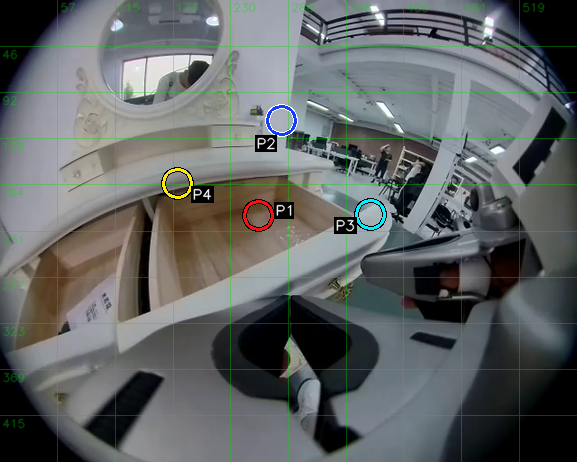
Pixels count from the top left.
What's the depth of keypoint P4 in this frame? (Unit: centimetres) 17.7
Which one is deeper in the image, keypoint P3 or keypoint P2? keypoint P2
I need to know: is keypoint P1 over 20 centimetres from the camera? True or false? true
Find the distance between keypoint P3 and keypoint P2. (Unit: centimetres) 71.8
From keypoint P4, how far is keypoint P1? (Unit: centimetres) 19.6
